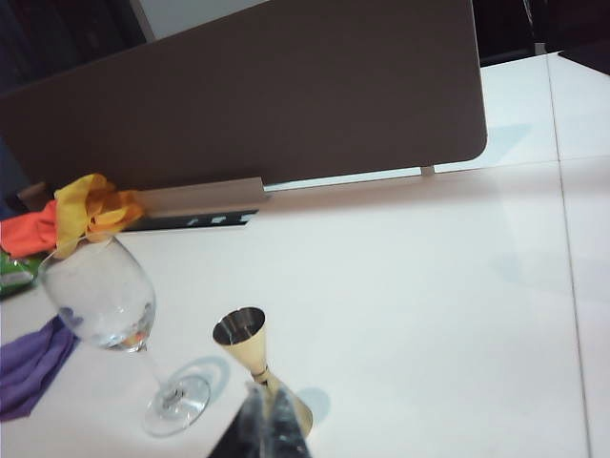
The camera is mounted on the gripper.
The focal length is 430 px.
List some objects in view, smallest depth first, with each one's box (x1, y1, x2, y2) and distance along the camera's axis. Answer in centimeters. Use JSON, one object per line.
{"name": "gold metal jigger", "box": [213, 307, 313, 436], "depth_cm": 35.6}
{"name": "clear wine glass", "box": [39, 234, 211, 437], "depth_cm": 36.0}
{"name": "purple cloth", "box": [0, 316, 78, 421], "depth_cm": 59.2}
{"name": "dark brown divider panel", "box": [0, 0, 486, 189], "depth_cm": 77.1}
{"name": "green plastic package", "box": [0, 251, 43, 298], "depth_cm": 84.0}
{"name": "orange cloth", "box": [0, 200, 56, 258], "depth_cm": 91.1}
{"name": "yellow cloth", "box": [55, 174, 144, 257], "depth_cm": 102.3}

